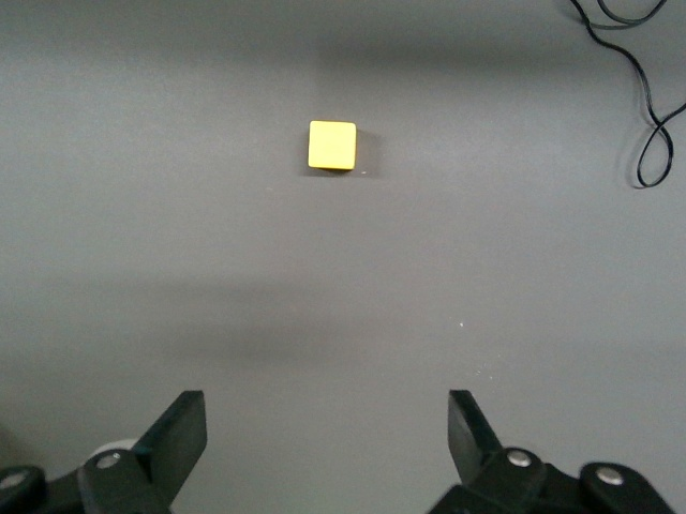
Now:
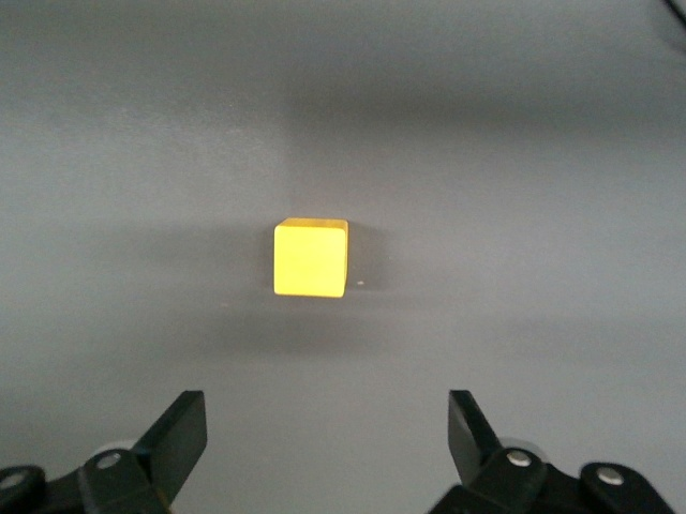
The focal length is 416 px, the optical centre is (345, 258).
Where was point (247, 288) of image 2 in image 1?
[286, 176]
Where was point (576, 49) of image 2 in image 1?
[504, 16]
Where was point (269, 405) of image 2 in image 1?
[298, 263]
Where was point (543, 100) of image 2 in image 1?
[484, 48]
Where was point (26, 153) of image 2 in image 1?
[143, 81]
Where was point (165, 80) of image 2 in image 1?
[239, 33]
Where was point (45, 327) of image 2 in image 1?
[145, 204]
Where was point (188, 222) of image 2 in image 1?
[248, 129]
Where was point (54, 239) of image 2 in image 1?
[156, 141]
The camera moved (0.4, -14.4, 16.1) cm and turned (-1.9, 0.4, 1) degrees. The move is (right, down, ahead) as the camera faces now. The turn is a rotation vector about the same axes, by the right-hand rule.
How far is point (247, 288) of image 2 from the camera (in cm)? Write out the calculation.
Match in image 1: (286, 176)
Lens distortion: small
Without the rotation = (286, 176) rotated by (1.9, -0.4, -1) degrees = (281, 163)
Shift in y = 163 − 288 = -125 px
Pixels from centre = 163 − 258 = -95 px
Depth = (focal length × move down − pixels from centre × move ahead) ÷ shift = (416 × (-14.4) − (-95) × 16.1) ÷ (-125) = (-5990.4 − (-1529.5)) ÷ (-125) = -4460.9 ÷ (-125) = 35.7 cm
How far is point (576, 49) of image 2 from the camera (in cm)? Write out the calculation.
Match in image 1: (504, 16)
Lens distortion: small
Without the rotation = (504, 16) rotated by (1.9, -0.4, -1) degrees = (499, -5)
Shift in x = 499 − 576 = -77 px
Pixels from centre = 499 − 345 = 154 px
Depth = (focal length × move right − pixels from centre × move ahead) ÷ shift = (416 × 0.4 − 154 × 16.1) ÷ (-77) = (166.4 − 2479.4) ÷ (-77) = -2313 ÷ (-77) = 30.0 cm
